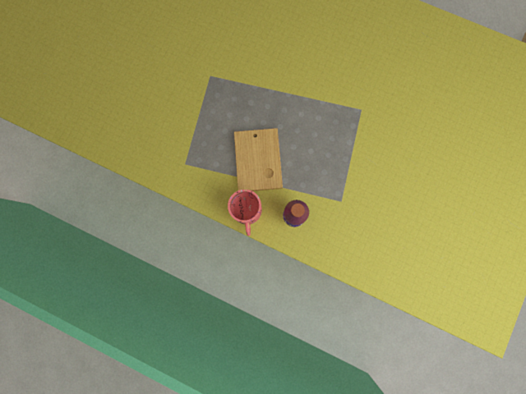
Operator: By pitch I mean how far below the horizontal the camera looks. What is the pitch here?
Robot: 81°
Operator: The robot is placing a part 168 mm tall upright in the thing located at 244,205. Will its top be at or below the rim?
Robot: no
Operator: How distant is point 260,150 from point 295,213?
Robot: 231 mm
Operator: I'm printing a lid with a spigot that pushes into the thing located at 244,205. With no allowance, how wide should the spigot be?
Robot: 71 mm
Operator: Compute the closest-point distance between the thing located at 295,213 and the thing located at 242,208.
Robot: 55 mm
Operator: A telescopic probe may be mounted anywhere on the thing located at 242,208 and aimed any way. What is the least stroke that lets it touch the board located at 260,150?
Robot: 10 mm
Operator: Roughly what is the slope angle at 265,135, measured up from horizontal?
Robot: 0°
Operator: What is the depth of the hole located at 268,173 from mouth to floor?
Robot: 10 mm
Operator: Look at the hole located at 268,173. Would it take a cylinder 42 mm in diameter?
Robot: no
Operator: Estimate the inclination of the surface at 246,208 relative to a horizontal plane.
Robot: 0°
